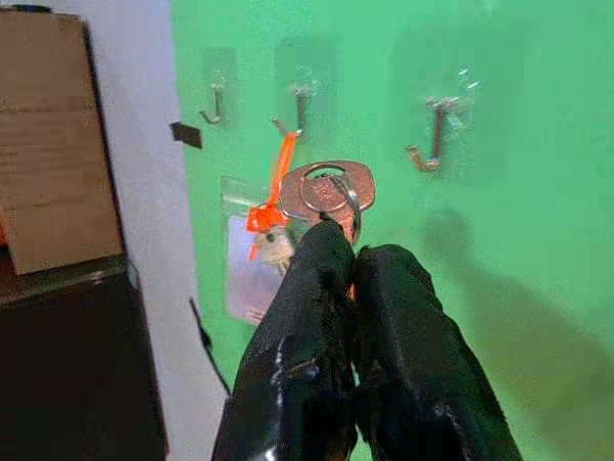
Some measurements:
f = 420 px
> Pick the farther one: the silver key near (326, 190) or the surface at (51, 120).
the surface at (51, 120)
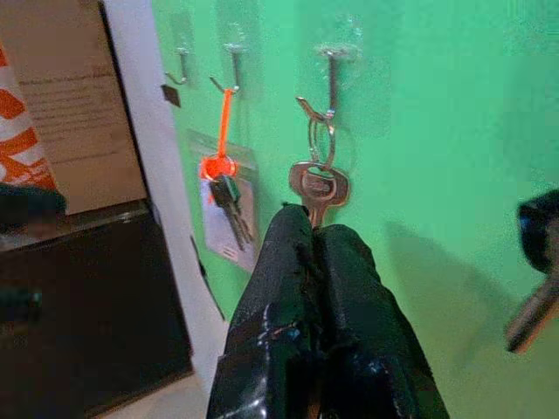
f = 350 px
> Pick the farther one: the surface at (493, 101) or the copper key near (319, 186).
the copper key near (319, 186)
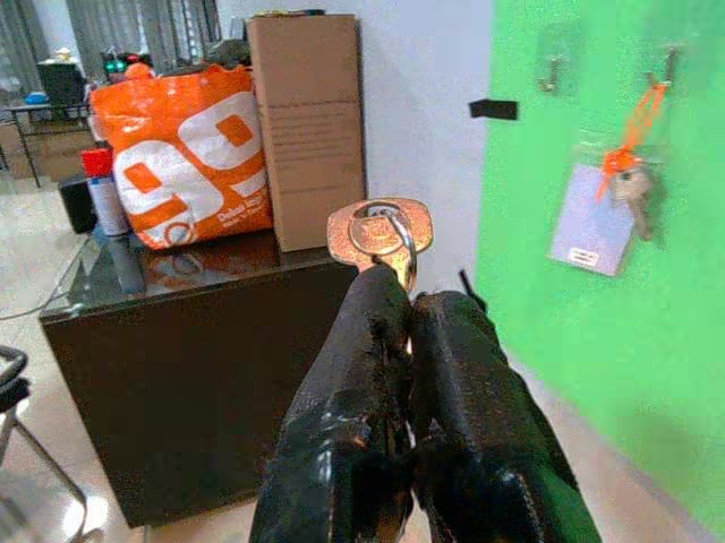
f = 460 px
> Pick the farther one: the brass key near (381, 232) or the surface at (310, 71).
the surface at (310, 71)
